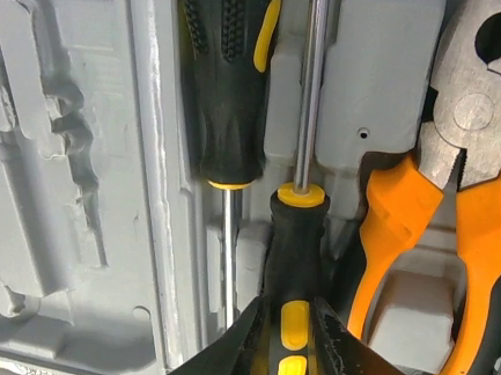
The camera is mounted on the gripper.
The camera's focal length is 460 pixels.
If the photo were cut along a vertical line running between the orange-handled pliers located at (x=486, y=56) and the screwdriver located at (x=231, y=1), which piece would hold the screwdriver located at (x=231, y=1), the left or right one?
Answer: Left.
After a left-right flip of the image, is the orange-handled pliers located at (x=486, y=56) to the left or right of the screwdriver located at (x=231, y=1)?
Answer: Left.
